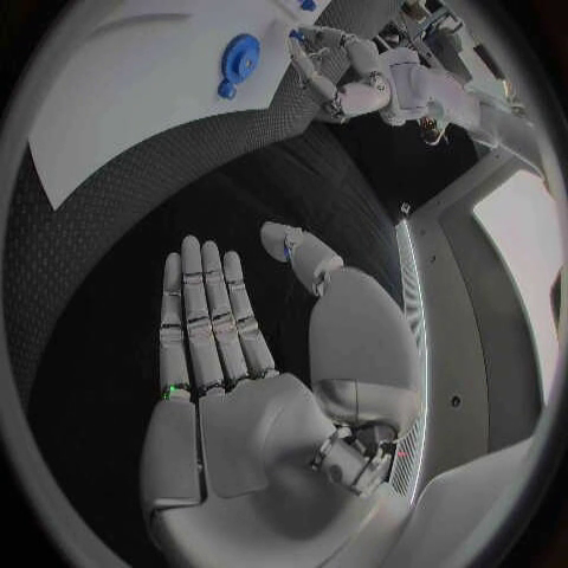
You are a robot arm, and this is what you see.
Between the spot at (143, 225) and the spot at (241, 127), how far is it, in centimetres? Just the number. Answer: 24.3
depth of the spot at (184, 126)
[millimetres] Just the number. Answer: 150
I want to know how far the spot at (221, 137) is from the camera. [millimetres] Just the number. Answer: 240
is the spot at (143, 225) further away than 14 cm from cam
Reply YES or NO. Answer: YES
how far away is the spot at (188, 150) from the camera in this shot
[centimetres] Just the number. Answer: 19.4
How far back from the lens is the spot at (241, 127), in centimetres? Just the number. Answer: 26.4
